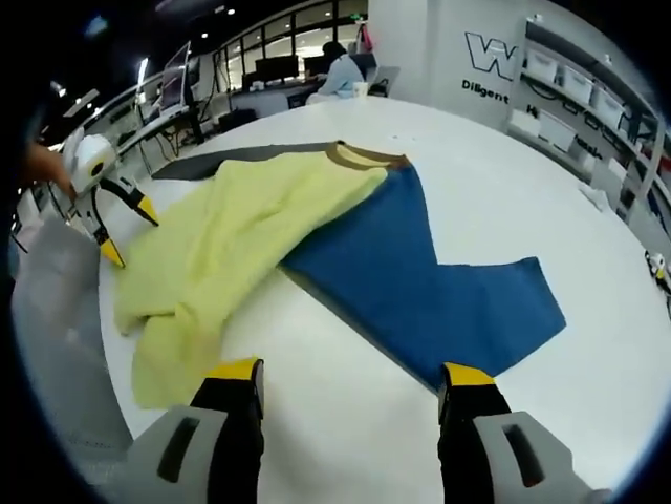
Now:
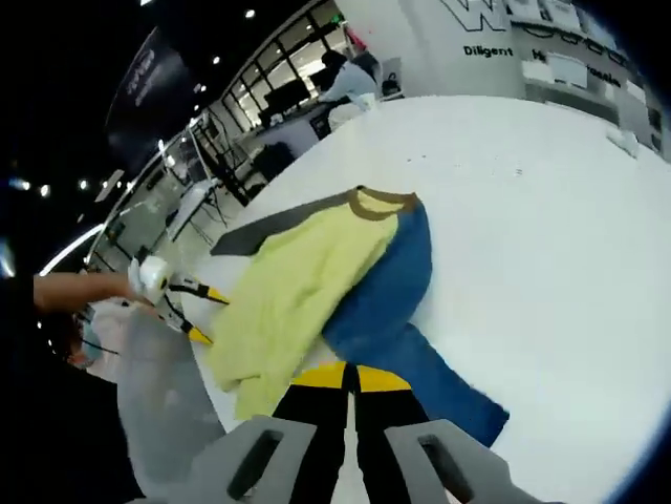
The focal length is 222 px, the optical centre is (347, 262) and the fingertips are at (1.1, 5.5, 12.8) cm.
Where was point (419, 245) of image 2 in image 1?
[409, 198]
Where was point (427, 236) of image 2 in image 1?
[419, 194]
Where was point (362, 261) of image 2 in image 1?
[340, 199]
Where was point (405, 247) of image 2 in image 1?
[391, 197]
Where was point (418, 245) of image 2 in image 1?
[408, 198]
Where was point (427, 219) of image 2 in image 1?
[418, 179]
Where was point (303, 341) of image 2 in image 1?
[250, 273]
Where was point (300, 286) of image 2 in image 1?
[257, 211]
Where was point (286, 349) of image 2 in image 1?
[224, 280]
